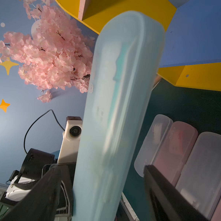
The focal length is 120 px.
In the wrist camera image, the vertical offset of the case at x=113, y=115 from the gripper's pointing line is 4.4 centimetres up.
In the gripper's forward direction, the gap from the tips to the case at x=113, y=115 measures 1.0 centimetres.
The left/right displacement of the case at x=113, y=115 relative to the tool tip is 0.5 centimetres to the right.
